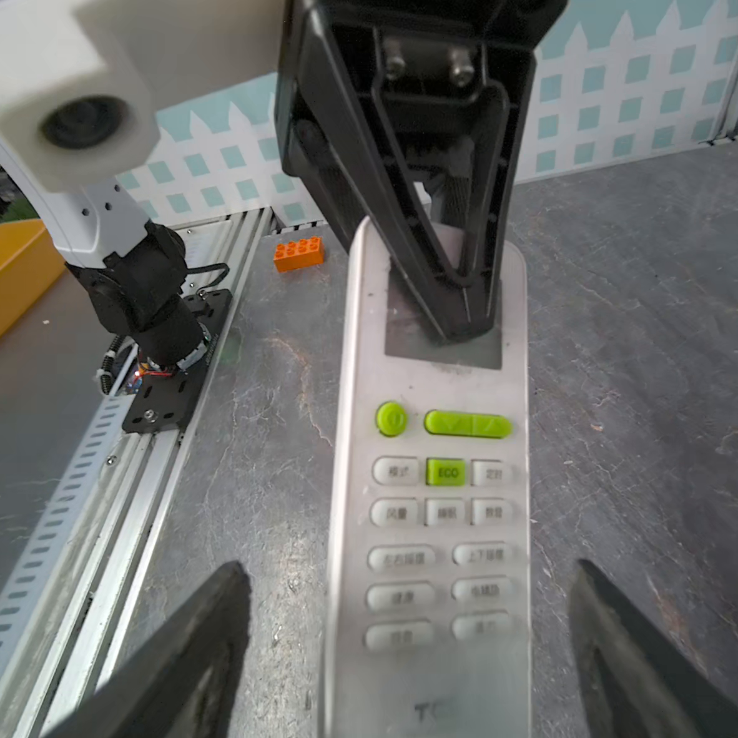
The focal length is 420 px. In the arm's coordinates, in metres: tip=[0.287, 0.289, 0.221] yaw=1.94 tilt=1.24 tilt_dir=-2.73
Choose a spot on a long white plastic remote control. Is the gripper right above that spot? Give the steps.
Long white plastic remote control: pixel (426, 625)
Going straight down, the gripper lands at: (406, 603)
Gap right in the picture ~ 0.004 m
Gap up in the picture ~ -0.003 m
Picture right, in the arm's axes = (cos(yaw), sin(yaw)) = (cos(1.94), sin(1.94)) = (-0.361, 0.933)
Picture up, in the arm's axes = (-sin(yaw), cos(yaw)) = (-0.933, -0.361)
Move = gap right * picture right + gap up * picture up = 0.004 * (-0.361, 0.933) + (-0.003) * (-0.933, -0.361) = (0.001, 0.005) m
New position = tip + move = (0.287, 0.289) + (0.001, 0.005) = (0.288, 0.294) m
Distance to move = sqrt(0.001**2 + 0.005**2) = 0.005 m
Lined up (within 0.02 m)? 0.005 < 0.02, so yes
